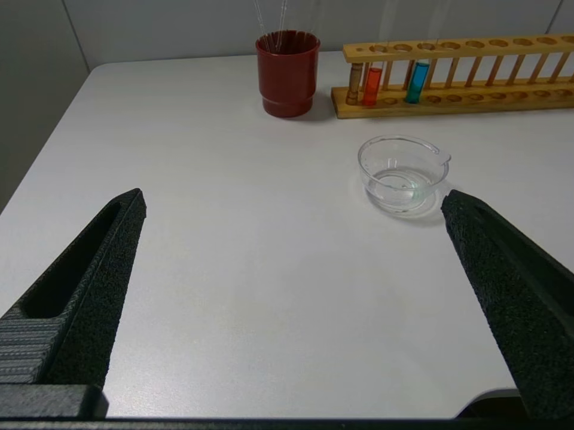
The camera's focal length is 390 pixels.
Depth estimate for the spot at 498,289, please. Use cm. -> Approximately 9.7 centimeters.
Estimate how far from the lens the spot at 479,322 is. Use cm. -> Approximately 31.5 centimeters.
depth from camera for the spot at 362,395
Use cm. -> Approximately 27.4 centimeters.
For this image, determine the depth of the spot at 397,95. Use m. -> Approximately 0.534 meters.
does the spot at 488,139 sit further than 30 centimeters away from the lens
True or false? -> True.
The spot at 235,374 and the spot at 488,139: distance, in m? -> Approximately 0.400 meters.
